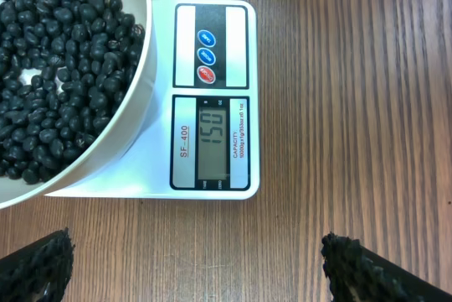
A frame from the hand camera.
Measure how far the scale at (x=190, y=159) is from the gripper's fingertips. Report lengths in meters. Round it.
around 0.10 m
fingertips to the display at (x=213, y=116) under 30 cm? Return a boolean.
true
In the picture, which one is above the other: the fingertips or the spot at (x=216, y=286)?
the fingertips
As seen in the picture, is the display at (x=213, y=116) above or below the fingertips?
above
